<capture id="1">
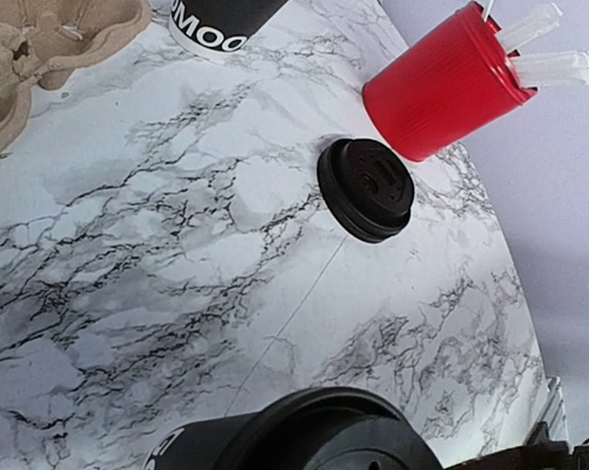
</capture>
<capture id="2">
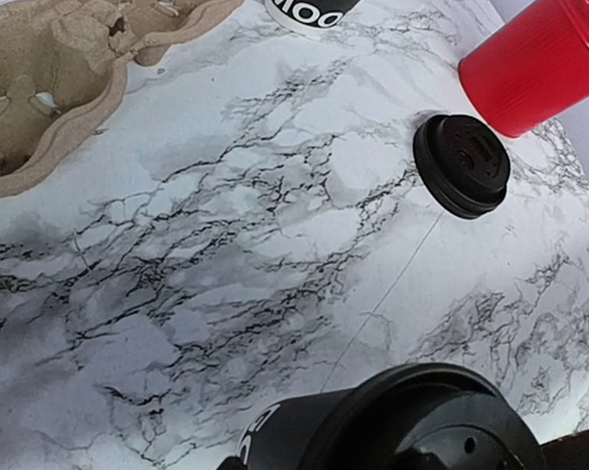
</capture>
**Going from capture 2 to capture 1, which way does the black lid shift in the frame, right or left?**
left

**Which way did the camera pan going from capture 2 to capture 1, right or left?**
right

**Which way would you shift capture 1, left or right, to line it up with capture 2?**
right

